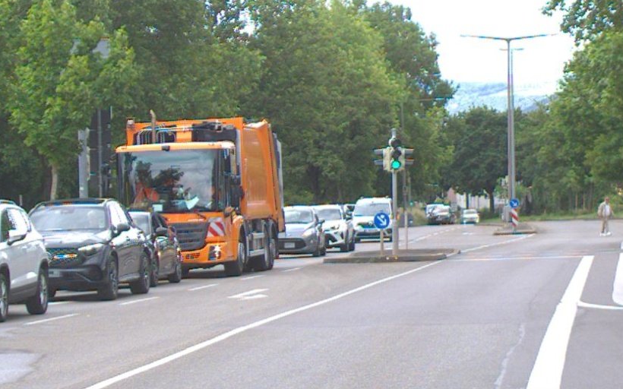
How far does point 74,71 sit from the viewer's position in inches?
2434

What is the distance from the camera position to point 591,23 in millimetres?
74877

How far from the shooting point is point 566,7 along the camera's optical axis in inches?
2966

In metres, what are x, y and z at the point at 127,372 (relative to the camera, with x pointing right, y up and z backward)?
(-1.52, -1.46, -21.38)

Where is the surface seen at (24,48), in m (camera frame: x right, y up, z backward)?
(-6.00, 3.04, -54.45)

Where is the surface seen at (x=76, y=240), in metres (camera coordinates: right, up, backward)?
(-3.72, -0.72, -41.12)

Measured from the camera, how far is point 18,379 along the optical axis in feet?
67.7

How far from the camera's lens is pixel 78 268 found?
4087cm

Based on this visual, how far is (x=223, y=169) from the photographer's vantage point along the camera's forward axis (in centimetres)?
5480

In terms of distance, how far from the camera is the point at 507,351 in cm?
2327

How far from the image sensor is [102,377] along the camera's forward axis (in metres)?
20.6

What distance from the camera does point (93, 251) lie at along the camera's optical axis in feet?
135
